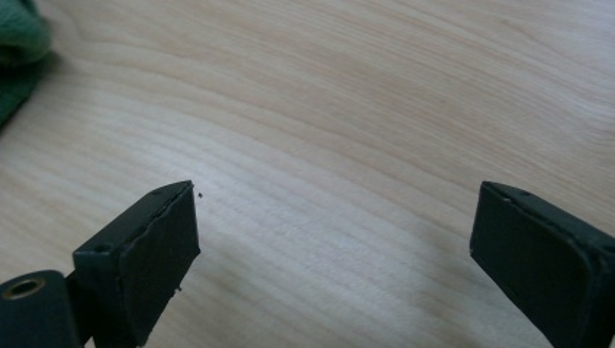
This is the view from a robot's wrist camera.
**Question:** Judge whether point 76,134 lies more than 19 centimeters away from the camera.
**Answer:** no

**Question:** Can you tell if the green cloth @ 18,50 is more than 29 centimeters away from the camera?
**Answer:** no

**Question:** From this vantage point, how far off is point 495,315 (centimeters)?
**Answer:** 10.1 centimeters

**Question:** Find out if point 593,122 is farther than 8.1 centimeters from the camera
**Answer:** yes

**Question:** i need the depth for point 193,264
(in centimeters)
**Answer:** 11.1 centimeters

